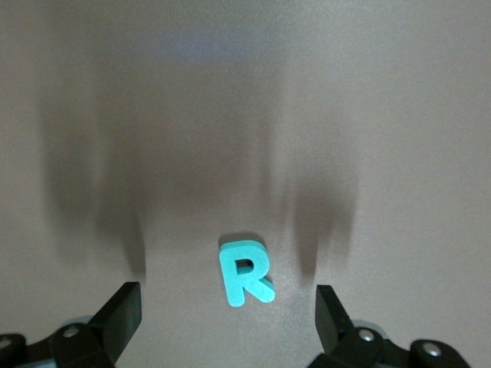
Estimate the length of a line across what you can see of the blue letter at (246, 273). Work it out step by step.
Real size ~ 2.8 cm
Endpoints: (241, 241), (250, 293)
Size in the image = sqrt((250 - 241)**2 + (293 - 241)**2) = 53 px
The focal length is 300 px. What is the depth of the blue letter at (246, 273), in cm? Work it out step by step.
Depth = focal length * real size / size in the image = 300 * 2.8 / 53 = 15.8 cm
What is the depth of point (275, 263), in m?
0.160
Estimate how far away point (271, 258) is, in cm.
16.0
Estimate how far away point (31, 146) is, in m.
0.148
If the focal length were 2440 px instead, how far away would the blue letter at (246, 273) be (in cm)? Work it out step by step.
Depth = focal length * real size / size in the image = 2440 * 2.8 / 53 = 128.9 cm
